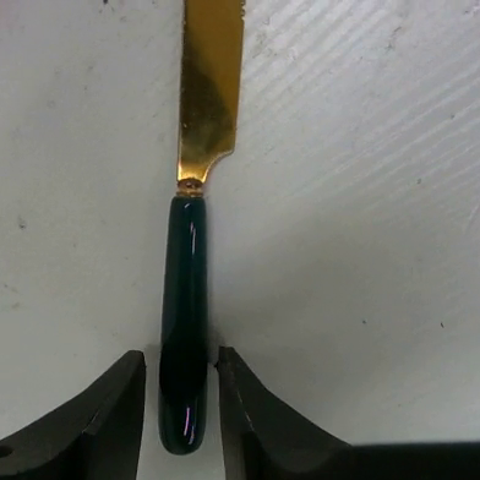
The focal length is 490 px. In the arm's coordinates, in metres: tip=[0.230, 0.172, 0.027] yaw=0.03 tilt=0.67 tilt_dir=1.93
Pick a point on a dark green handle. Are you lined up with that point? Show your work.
Dark green handle: pixel (184, 333)
Going straight down, the gripper lands at: (181, 360)
Offset right in the image ≈ 0.001 m
Offset up in the image ≈ 0.010 m
Image right, in the arm's axes = (cos(yaw), sin(yaw)) = (cos(0.03), sin(0.03)) = (1.000, 0.030)
Image up, in the arm's axes = (-sin(yaw), cos(yaw)) = (-0.030, 1.000)
Move = offset right × image right + offset up × image up = 0.001 × (1.000, 0.030) + 0.010 × (-0.030, 1.000) = (0.001, 0.010) m
Target = tip + move = (0.230, 0.172) + (0.001, 0.010) = (0.231, 0.182) m
Distance to move = √(0.001² + 0.010²) = 0.010 m
Lined up (within 0.02 m)? 0.010 < 0.02, so yes
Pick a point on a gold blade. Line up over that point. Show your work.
Gold blade: pixel (213, 25)
Going straight down, the gripper lands at: (181, 360)
Offset right in the image ≈ 0.011 m
Offset up in the image ≈ 0.093 m
Image right, in the arm's axes = (cos(yaw), sin(yaw)) = (cos(0.03), sin(0.03)) = (1.000, 0.030)
Image up, in the arm's axes = (-sin(yaw), cos(yaw)) = (-0.030, 1.000)
Move = offset right × image right + offset up × image up = 0.011 × (1.000, 0.030) + 0.093 × (-0.030, 1.000) = (0.008, 0.093) m
Target = tip + move = (0.230, 0.172) + (0.008, 0.093) = (0.238, 0.265) m
Distance to move = √(0.008² + 0.093²) = 0.093 m
Lined up to begin with (within 0.02 m)? 0.093 ≥ 0.02, so no
